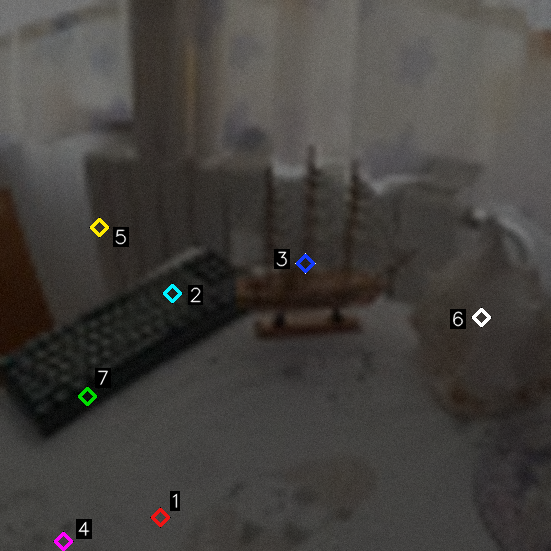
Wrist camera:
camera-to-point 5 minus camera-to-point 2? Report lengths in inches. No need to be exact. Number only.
22
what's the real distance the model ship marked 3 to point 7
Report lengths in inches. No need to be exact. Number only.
11
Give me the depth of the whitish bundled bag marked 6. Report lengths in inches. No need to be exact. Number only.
21
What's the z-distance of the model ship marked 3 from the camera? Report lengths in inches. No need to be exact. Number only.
25
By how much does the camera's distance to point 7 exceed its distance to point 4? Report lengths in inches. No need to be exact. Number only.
6
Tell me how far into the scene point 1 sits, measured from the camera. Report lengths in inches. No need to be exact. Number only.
17
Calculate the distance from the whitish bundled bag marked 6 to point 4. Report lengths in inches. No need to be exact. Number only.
18
